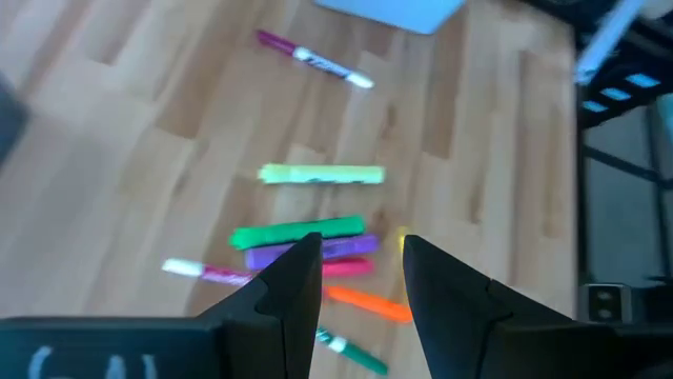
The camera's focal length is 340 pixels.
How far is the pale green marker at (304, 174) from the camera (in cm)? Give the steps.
True size ~ 12.4 cm
Edge pixels: (259, 174), (384, 174)
Size in the image = 384 - 259 = 125 px
Distance from the camera = focal length * true size / size in the image = 340 * 12.4 / 125 = 33.7 cm
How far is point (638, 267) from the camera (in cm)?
165.0
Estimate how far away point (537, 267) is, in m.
0.387
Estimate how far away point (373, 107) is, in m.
0.382
